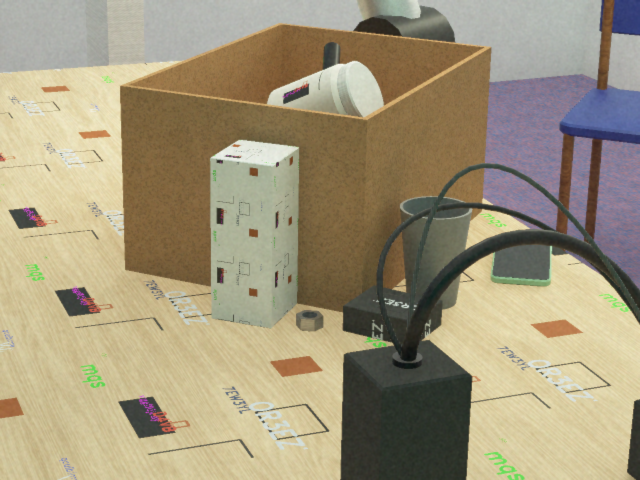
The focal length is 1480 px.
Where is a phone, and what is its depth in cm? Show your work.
Position in the image: (522, 265)
Endpoints: (492, 263), (550, 266)
Size in pixels = √((550 - 492)² + (266 - 263)²) = 58 px
Real size ≈ 6.8 cm
Distance = focal length · real size / size in pixels = 1480 · 6.8 / 58 = 173.5 cm
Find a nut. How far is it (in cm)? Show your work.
Position in the image: (309, 320)
Endpoints: (296, 321), (322, 321)
Size in pixels = 322 - 296 = 26 px
Real size ≈ 2.8 cm
Distance = focal length · real size / size in pixels = 1480 · 2.8 / 26 = 159.4 cm
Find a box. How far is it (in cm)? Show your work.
Position in the image: (254, 232)
Endpoints: (254, 142), (254, 325)
Size in pixels = 325 - 142 = 183 px
Real size ≈ 19.4 cm
Distance = focal length · real size / size in pixels = 1480 · 19.4 / 183 = 156.9 cm
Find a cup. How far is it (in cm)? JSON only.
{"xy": [437, 244], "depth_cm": 158.5}
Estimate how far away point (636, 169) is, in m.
4.841
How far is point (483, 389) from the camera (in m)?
1.434
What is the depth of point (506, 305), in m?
1.637
